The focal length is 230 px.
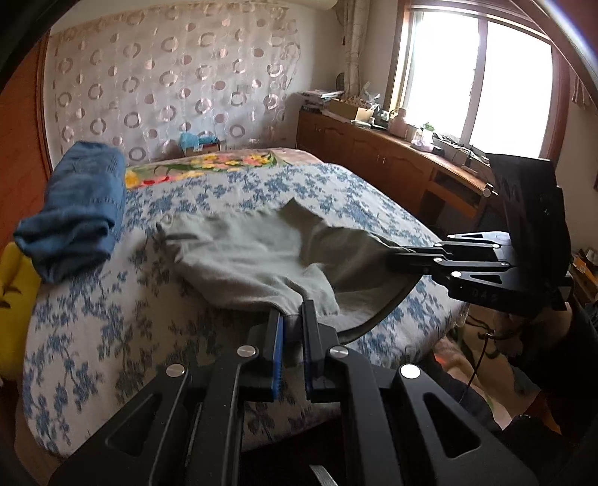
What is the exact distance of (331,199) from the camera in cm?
46.4

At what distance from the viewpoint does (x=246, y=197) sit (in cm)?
42.8

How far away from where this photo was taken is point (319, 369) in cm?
7.1

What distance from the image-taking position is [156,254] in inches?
11.28

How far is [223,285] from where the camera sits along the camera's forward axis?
0.170 metres

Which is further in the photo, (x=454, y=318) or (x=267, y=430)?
(x=454, y=318)

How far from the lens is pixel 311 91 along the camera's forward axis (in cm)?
196.4

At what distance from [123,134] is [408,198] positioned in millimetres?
2381

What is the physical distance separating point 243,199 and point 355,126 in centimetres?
165.6

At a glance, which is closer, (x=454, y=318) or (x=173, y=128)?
(x=454, y=318)

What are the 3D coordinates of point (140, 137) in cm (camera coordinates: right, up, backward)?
(-134.5, 102.7, -152.6)

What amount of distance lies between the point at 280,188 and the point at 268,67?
2021mm

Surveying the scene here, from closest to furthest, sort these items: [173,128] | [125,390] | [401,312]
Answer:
[125,390], [401,312], [173,128]

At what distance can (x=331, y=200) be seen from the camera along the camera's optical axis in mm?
461

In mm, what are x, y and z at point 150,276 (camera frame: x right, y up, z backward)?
(-181, -30, -255)

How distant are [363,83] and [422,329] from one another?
242.6cm

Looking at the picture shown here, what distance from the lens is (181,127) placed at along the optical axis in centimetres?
168.9

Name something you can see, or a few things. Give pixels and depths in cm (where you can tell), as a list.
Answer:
- grey-green pants (254, 251)
- blue-flowered bedspread (112, 329): 18.9 cm
